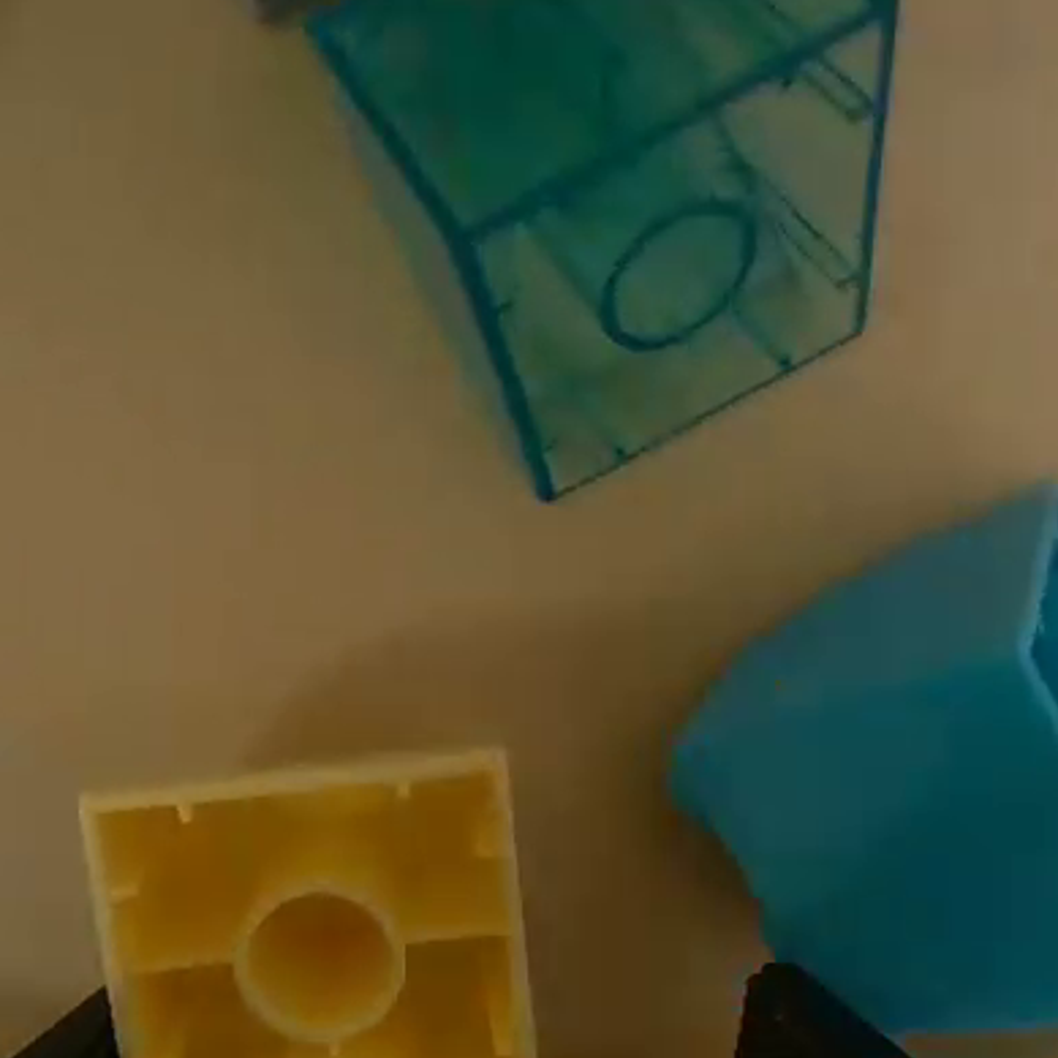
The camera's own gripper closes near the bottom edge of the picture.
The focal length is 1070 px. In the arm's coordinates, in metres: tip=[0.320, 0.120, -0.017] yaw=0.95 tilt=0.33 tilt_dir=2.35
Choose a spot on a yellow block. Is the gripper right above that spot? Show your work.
Yellow block: pixel (322, 966)
Where the gripper would land: (456, 1031)
Error right in the image: about -0.011 m
Error up in the image: about 0.012 m
Image right, in the arm's axes = (cos(yaw), sin(yaw)) = (cos(0.95), sin(0.95)) = (0.582, 0.813)
Image up, in the arm's axes = (-sin(yaw), cos(yaw)) = (-0.813, 0.582)
Move = error right * image right + error up * image up = -0.011 * (0.582, 0.813) + 0.012 * (-0.813, 0.582) = (-0.016, -0.002) m
Goal = tip + move = (0.320, 0.120) + (-0.016, -0.002) = (0.304, 0.118) m
Length of the move = sqrt((-0.016)^2 + (-0.002)^2) = 0.016 m
Lined up (within 0.02 m)? 0.016 < 0.02, so yes
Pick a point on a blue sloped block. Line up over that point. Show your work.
Blue sloped block: pixel (917, 773)
Where the gripper would land: (456, 1031)
Error right in the image: about 0.033 m
Error up in the image: about 0.027 m
Image right, in the arm's axes = (cos(yaw), sin(yaw)) = (cos(0.95), sin(0.95)) = (0.582, 0.813)
Image up, in the arm's axes = (-sin(yaw), cos(yaw)) = (-0.813, 0.582)
Move = error right * image right + error up * image up = 0.033 * (0.582, 0.813) + 0.027 * (-0.813, 0.582) = (-0.003, 0.043) m
Goal = tip + move = (0.320, 0.120) + (-0.003, 0.043) = (0.317, 0.163) m
Length of the move = sqrt((-0.003)^2 + 0.043^2) = 0.043 m
Lined up before moving (within 0.02 m)? 0.043 >= 0.02, so no
